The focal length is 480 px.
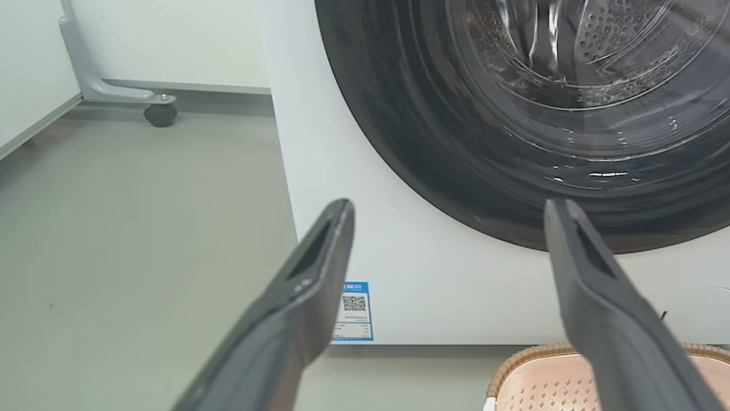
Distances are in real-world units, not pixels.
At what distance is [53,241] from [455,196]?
2.486ft

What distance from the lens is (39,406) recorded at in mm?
631

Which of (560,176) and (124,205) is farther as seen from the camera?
(124,205)

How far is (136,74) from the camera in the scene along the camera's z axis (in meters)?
1.345

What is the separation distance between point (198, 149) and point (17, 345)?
54.7 cm

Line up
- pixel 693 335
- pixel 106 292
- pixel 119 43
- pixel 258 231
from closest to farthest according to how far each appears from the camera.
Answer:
pixel 693 335 → pixel 106 292 → pixel 258 231 → pixel 119 43

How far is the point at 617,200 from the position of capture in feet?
1.386

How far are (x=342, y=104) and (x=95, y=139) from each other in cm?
96.2

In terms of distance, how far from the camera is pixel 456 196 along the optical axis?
441 mm

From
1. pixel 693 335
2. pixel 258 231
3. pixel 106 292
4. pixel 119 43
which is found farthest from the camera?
pixel 119 43

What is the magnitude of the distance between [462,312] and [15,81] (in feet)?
3.713

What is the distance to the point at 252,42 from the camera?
1.225 metres

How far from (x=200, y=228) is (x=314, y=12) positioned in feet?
1.983

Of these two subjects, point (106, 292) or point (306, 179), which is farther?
point (106, 292)

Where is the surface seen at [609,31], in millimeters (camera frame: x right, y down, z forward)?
(219, -158, 397)

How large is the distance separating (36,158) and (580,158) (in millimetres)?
1149

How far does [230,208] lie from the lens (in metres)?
0.961

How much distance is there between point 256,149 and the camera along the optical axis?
1.148 metres

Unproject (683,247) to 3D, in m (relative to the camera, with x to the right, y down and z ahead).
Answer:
(0.344, 0.047, 0.467)

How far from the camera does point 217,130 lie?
1239 millimetres

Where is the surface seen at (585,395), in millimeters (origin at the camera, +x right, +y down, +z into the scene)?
(236, 207, 484)

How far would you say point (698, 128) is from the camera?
1.325 ft
